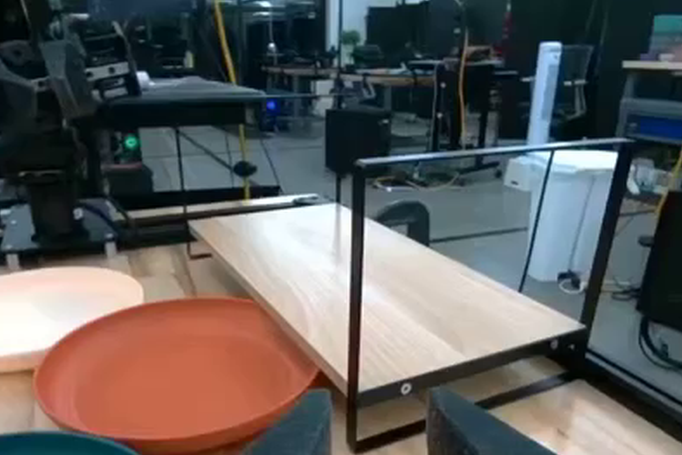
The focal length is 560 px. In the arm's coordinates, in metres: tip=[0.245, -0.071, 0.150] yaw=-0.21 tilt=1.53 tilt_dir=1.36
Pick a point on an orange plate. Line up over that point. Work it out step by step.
Orange plate: at (180, 372)
Where the gripper would land: below the picture
Error right in the picture ~ -0.126 m
Error up in the picture ~ 0.290 m
Picture right, in the arm's axes = (cos(yaw), sin(yaw)) = (cos(-0.21), sin(-0.21)) = (0.978, -0.208)
Picture up, in the arm's axes = (-sin(yaw), cos(yaw)) = (0.208, 0.978)
Move = error right * picture right + error up * picture up = -0.126 * (0.978, -0.208) + 0.290 * (0.208, 0.978) = (-0.063, 0.310) m
Target = tip + move = (0.245, -0.071) + (-0.063, 0.310) = (0.182, 0.239) m
Distance to move = sqrt((-0.063)**2 + 0.310**2) = 0.316 m
Lined up before moving (within 0.02 m)? 0.316 >= 0.02, so no
